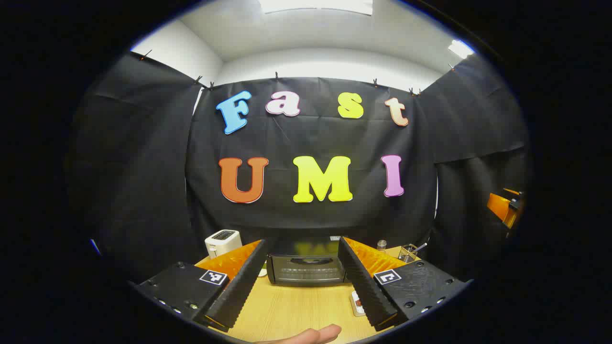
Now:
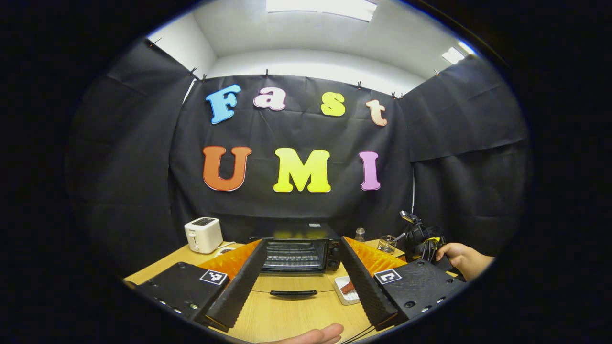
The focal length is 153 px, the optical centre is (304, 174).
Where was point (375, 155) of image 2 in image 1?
[397, 158]
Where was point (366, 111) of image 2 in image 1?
[385, 111]
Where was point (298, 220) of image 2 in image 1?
[319, 231]
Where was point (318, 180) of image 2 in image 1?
[339, 189]
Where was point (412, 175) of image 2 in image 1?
[436, 178]
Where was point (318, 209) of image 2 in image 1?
[340, 219]
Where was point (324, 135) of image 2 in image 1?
[343, 140]
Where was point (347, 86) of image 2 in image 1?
[363, 85]
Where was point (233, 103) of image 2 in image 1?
[245, 111]
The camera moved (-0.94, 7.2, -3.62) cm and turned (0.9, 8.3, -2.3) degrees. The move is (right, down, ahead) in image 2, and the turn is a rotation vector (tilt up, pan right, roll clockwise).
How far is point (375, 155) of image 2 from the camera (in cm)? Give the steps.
Same point in image 1: (397, 158)
Lens distortion: too large to triangulate
Estimated depth ~ 96.6 cm
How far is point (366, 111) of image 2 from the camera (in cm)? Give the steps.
Same point in image 1: (385, 111)
Lens distortion: too large to triangulate
Estimated depth ~ 103.8 cm
